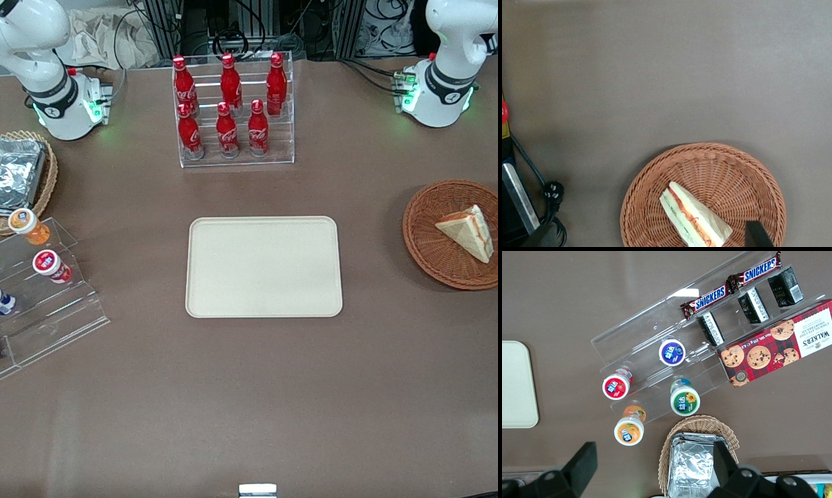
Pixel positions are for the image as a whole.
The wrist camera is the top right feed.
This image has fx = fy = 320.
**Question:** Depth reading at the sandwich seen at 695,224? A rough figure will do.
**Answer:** 0.52 metres

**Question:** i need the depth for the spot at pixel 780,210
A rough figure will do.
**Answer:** 0.55 metres

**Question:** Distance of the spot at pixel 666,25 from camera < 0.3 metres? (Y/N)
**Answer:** N

